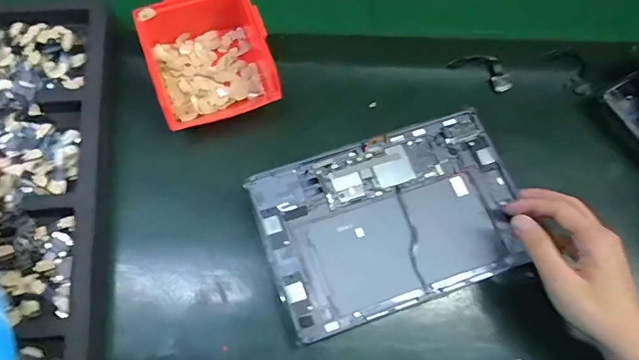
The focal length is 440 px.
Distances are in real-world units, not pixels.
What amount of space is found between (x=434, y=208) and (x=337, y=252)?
0.107 metres

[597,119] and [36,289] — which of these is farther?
[597,119]

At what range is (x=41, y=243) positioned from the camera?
408 millimetres

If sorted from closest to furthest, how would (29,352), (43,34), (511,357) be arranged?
(29,352) → (511,357) → (43,34)

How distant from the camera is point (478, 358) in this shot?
0.424 m

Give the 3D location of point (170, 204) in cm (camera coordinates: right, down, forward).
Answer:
(-16.2, 2.7, 46.6)

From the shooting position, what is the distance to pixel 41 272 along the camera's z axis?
395 millimetres

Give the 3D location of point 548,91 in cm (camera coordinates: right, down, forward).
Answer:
(25.0, -9.7, 50.9)

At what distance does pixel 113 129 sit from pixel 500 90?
433 millimetres

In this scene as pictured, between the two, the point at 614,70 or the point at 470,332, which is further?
the point at 614,70

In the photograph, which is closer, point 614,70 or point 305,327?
point 305,327

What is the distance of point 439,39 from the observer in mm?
512

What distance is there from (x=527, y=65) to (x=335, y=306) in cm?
33.5

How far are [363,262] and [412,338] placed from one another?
0.277 ft

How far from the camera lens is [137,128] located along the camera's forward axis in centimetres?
47.9

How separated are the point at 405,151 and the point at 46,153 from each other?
0.372 metres

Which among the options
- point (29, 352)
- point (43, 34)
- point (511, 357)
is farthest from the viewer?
point (43, 34)

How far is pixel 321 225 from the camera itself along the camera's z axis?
43.4 centimetres

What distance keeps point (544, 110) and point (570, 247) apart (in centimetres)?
18.1

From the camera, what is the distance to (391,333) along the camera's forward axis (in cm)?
42.6

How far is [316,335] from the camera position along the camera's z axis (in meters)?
0.395

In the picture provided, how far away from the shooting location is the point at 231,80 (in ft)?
1.650

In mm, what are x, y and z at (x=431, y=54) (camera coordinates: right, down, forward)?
(125, -142, 516)
